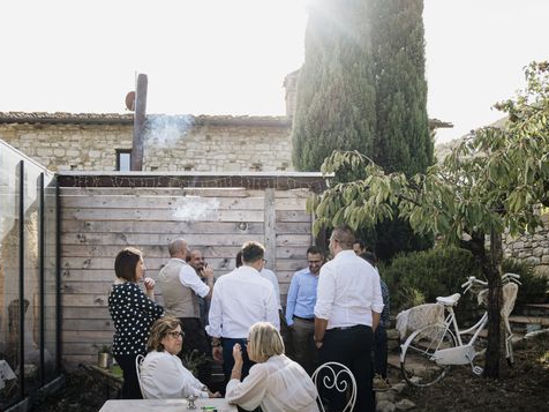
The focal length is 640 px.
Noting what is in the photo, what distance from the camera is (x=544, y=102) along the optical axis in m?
7.09

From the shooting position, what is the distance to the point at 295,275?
6.87 meters

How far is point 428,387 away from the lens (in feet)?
21.7

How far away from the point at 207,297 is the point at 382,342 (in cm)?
193

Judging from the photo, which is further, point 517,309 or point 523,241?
point 523,241

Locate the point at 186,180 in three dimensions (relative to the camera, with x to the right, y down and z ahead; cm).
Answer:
(-110, -31, 807)

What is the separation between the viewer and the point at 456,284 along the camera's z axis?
976 cm

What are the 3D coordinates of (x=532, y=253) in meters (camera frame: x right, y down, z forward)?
(5.85, 1.07, 14.28)

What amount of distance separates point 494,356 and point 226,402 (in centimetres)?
353

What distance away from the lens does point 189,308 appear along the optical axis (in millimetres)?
6577

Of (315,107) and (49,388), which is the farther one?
(315,107)

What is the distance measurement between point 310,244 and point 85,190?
9.49 ft

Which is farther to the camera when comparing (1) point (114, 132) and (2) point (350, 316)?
(1) point (114, 132)

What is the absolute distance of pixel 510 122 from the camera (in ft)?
20.4

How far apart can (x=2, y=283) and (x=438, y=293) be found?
239 inches

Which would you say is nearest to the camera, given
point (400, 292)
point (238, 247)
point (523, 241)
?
point (238, 247)

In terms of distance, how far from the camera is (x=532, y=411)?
5.30 metres

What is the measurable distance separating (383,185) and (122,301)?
2.30 metres

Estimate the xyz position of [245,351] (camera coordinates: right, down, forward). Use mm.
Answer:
(-243, 1206, 5311)

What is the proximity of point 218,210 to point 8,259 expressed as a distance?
2.52 meters

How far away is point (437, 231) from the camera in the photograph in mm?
5342

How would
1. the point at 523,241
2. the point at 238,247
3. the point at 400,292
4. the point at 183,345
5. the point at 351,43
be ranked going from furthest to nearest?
the point at 523,241 > the point at 351,43 > the point at 400,292 > the point at 238,247 > the point at 183,345

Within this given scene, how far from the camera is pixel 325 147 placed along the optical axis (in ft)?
40.4
